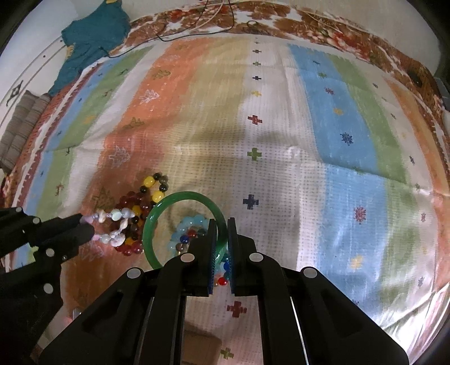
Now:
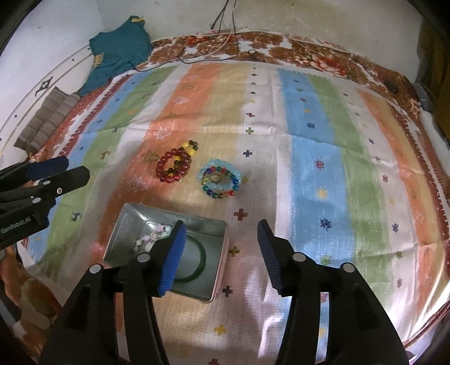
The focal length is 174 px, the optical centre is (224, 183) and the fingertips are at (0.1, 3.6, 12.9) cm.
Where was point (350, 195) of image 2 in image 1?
[387, 255]
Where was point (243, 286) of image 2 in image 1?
out of view
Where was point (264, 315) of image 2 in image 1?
out of view
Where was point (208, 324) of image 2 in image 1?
out of view
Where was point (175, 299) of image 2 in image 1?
out of view
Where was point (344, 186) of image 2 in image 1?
[384, 244]
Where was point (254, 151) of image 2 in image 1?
[262, 197]
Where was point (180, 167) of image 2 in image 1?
[141, 229]
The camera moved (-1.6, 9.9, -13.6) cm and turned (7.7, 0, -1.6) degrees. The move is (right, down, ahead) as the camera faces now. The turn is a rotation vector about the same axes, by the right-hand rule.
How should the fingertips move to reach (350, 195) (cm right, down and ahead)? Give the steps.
Match in image 1: (387, 255)
Lens distortion: too large to triangulate
Depth by eye ≈ 25.7 cm
Right of the camera ≈ 23.3 cm
Down from the camera ≈ 2.2 cm
From the fingertips = (right, down, depth) - fingertips = (23.3, 2.2, 25.7) - (0.1, 3.6, 12.9) = (23.2, -1.4, 12.8) cm
Between the fingers? no
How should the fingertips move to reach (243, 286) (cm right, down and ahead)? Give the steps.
Match in image 1: out of view, so can't triangulate
Depth by eye ≈ 19.4 cm
Right of the camera ≈ 2.5 cm
Down from the camera ≈ 13.2 cm
From the fingertips = (right, down, depth) - fingertips = (2.5, 13.2, 19.4) - (0.1, 3.6, 12.9) = (2.4, 9.6, 6.5) cm
Between the fingers? no
